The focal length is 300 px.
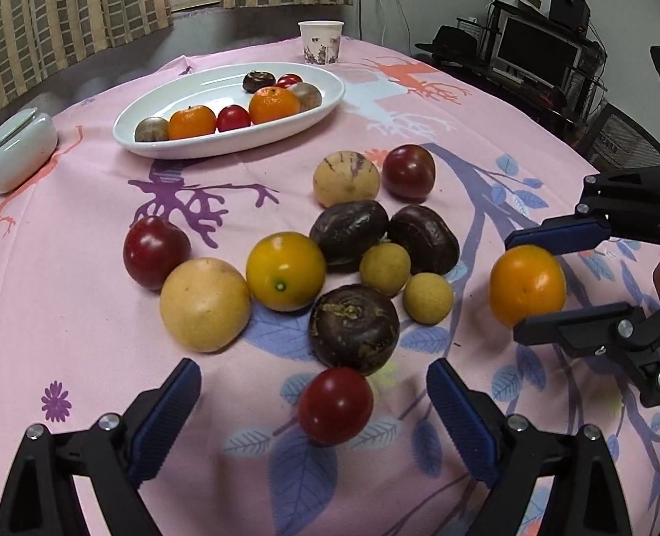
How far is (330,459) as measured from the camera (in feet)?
0.351

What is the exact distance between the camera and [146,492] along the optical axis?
8.6cm

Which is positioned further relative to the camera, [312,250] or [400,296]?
[400,296]

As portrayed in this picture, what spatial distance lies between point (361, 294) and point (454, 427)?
2.84 inches

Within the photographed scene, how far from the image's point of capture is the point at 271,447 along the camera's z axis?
0.109m

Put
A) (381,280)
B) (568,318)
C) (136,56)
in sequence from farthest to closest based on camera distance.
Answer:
(136,56)
(381,280)
(568,318)

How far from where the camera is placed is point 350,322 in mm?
126

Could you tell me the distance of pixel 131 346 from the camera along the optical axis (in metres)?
0.130

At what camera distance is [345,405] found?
10.0 cm

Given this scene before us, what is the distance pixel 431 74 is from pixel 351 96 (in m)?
0.196

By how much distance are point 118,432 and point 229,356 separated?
0.076 metres

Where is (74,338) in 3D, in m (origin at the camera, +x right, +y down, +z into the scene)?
(-0.152, 0.041, 0.126)

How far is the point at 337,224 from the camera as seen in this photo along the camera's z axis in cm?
15.0

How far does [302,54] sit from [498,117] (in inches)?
14.19

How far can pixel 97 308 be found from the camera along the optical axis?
0.460 feet

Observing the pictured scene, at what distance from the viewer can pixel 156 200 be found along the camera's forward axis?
0.182 meters

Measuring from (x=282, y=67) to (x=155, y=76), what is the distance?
299mm

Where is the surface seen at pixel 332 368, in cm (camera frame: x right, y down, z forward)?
(0.1, 4.1, 11.6)

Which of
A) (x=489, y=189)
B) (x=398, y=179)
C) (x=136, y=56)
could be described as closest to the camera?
(x=398, y=179)

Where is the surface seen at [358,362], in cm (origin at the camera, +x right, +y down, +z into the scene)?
(1.2, 3.9, 12.0)

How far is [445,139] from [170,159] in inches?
10.30

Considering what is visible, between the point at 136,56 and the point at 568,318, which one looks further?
the point at 136,56

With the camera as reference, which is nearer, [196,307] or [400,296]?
[196,307]
